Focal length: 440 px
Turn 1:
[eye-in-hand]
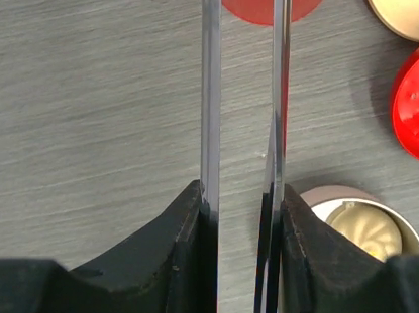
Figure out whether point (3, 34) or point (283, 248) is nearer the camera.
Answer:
point (283, 248)
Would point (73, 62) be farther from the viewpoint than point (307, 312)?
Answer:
yes
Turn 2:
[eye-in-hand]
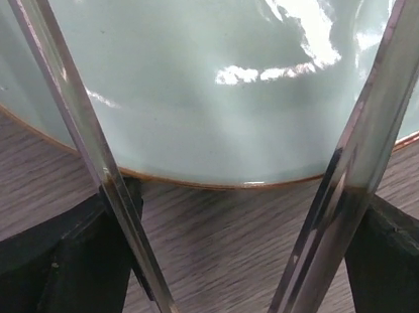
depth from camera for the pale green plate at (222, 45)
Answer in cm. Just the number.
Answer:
12.4
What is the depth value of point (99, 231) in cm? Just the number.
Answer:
11.1
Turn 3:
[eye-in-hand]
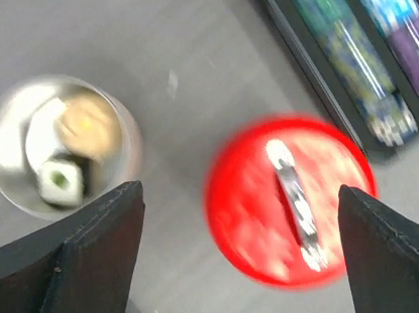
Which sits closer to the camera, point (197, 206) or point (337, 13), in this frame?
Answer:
point (337, 13)
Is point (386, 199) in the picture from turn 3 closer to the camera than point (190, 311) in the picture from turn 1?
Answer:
no
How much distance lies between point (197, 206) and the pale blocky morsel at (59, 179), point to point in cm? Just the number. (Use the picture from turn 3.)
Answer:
12.7
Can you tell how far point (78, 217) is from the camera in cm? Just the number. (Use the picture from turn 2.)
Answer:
11.0
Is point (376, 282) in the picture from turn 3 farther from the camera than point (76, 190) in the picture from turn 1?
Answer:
no
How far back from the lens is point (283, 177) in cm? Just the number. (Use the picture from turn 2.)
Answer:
12.8
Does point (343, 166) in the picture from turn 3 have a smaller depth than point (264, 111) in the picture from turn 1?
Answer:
yes
